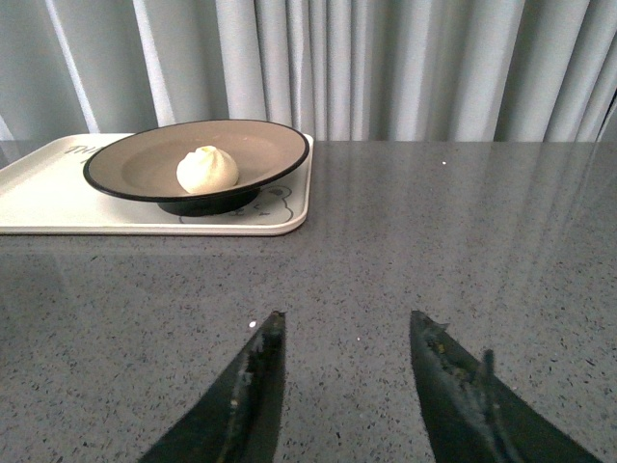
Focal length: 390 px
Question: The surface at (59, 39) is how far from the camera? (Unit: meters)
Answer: Close to 0.536 m.

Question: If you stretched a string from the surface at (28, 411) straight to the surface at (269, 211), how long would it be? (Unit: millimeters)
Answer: The distance is about 247 mm.

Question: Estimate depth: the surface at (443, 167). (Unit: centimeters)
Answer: Close to 50.5 cm.

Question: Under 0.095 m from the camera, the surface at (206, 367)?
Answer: no

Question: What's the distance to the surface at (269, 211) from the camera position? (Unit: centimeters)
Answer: 39.1 cm, roughly.

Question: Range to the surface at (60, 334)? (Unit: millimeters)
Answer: About 261 mm.

